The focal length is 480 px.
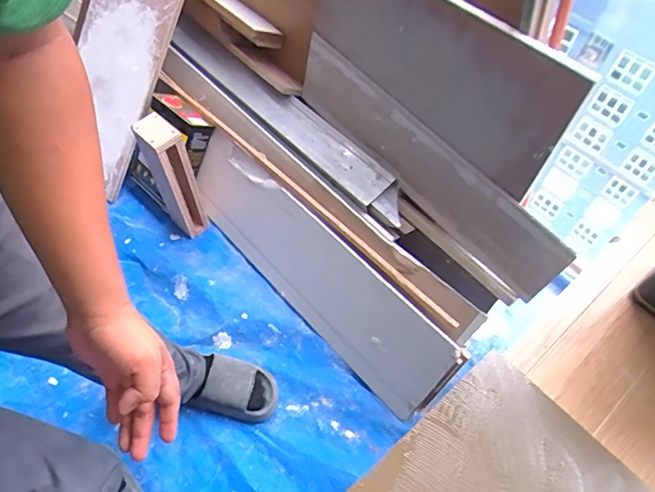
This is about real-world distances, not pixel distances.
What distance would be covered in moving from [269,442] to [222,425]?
110 millimetres

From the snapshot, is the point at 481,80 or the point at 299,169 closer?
the point at 481,80

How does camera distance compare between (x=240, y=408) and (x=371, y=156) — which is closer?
(x=240, y=408)

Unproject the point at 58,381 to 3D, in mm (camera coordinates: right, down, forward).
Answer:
(-597, 300, 1062)

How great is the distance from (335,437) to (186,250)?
24.16 inches

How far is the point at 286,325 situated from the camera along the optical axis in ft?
3.75

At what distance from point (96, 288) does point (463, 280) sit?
2.586 ft

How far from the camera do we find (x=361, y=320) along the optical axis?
103.8 cm

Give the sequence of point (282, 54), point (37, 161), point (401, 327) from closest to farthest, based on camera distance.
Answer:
point (37, 161) → point (401, 327) → point (282, 54)

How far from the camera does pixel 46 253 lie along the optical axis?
41.5 centimetres

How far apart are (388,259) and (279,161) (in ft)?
1.24

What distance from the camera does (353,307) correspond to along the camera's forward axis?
3.446ft

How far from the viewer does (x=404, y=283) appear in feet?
3.26

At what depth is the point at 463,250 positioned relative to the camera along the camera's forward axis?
1043mm

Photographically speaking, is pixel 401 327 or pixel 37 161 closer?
pixel 37 161

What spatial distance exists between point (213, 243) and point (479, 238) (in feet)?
2.26

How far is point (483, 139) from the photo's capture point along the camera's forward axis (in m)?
0.91

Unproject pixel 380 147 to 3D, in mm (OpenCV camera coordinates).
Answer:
(123, -230, 1119)

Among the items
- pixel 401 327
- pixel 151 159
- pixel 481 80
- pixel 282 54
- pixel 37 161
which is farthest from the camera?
pixel 282 54

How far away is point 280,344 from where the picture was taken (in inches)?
44.30

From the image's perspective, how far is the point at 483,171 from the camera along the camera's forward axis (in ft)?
3.04

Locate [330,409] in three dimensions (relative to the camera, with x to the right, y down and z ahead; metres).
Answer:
(0.006, 0.355, 1.038)

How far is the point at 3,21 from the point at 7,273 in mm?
306
